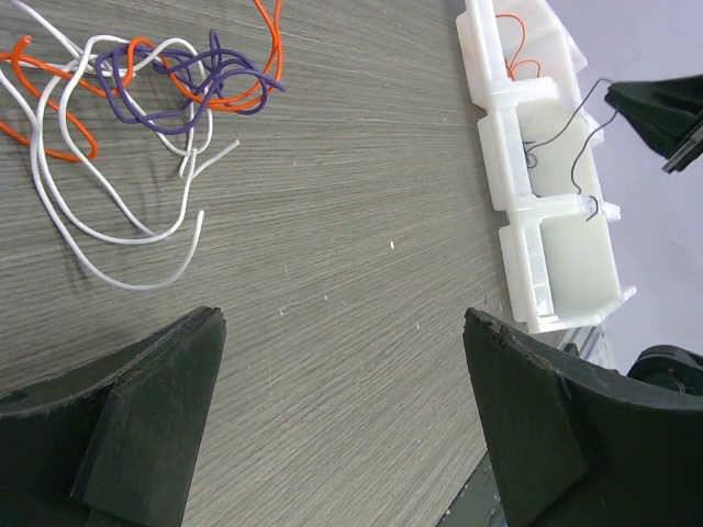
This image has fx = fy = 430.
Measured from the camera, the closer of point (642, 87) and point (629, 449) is point (629, 449).
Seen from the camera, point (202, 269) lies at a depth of nineteen centimetres.
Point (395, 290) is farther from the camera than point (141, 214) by twelve centimetres.
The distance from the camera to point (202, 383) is thirteen centimetres.
